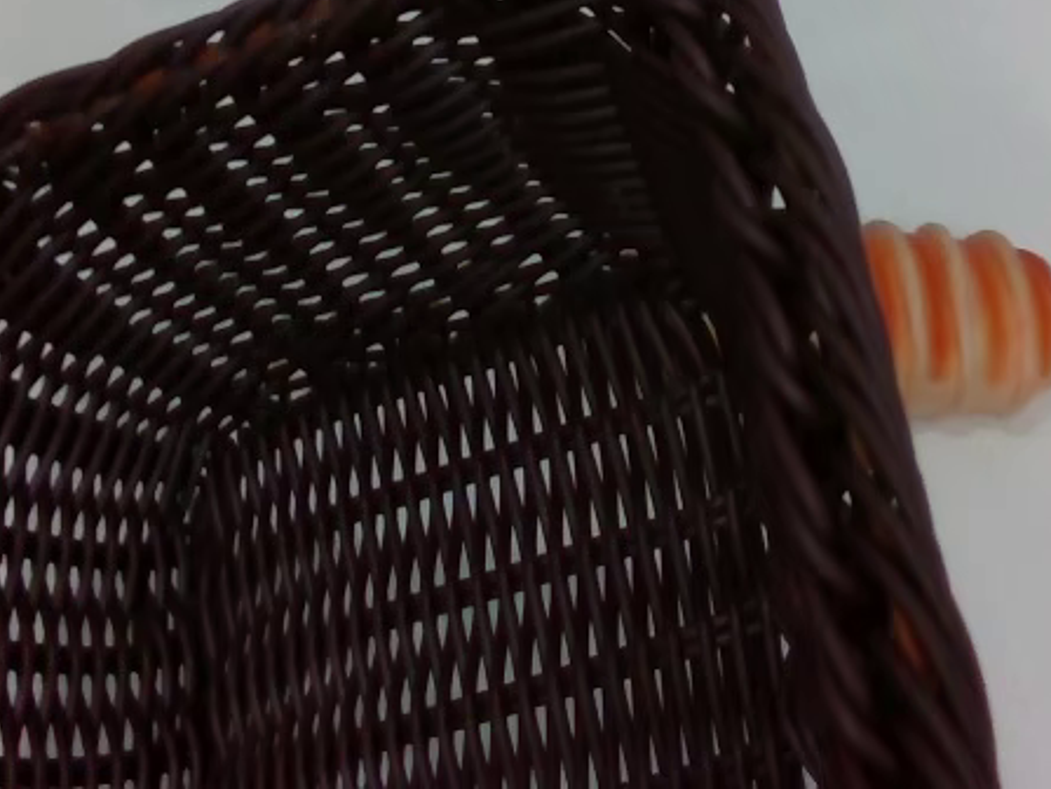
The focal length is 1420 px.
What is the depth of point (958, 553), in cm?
42.1
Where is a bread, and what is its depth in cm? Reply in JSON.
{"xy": [965, 322], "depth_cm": 42.4}
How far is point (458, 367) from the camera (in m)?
0.373
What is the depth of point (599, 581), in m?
0.334
